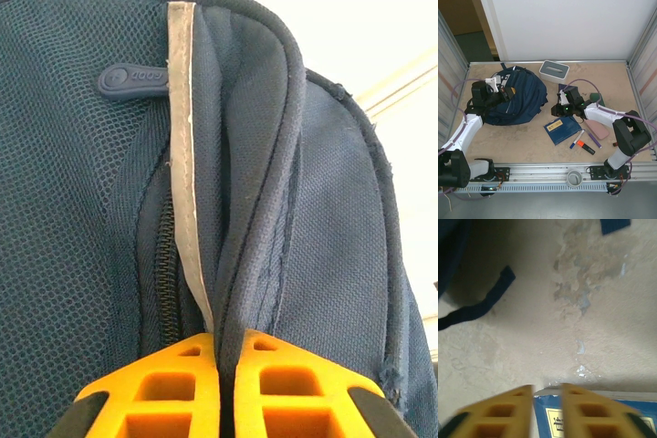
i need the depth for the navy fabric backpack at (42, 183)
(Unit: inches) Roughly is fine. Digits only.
5
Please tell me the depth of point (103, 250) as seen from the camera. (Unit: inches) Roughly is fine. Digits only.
5
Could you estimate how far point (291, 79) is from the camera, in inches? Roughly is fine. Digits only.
4
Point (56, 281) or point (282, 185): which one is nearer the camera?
point (282, 185)
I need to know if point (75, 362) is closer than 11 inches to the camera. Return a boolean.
True
